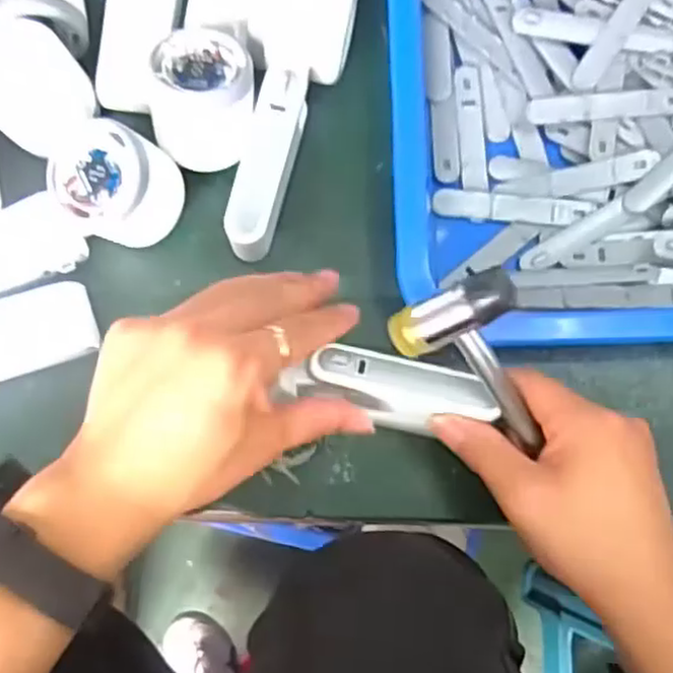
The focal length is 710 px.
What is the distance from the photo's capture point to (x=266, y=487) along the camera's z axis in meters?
0.395

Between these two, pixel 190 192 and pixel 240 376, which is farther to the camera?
pixel 190 192

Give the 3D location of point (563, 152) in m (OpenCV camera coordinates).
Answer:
(0.134, -0.105, 0.448)

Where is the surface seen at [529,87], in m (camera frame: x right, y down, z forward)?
(0.114, -0.144, 0.455)

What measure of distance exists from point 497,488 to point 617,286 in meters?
0.145

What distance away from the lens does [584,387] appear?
41.8cm

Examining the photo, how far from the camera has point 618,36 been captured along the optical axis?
0.453 m

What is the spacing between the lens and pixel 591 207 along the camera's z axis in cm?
43.4

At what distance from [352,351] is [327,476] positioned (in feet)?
0.260

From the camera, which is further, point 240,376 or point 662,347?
point 662,347

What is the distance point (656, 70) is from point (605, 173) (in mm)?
69

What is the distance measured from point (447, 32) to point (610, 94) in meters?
0.104

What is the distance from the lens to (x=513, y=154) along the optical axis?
17.85 inches

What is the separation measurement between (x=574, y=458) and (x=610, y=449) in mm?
17

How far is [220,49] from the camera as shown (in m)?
0.411

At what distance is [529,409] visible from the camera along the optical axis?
35.7 cm

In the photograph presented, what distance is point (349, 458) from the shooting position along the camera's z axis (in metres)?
0.404

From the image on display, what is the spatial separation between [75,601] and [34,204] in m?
0.240

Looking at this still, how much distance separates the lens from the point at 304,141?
451mm

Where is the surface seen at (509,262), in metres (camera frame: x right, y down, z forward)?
(0.100, -0.040, 0.432)
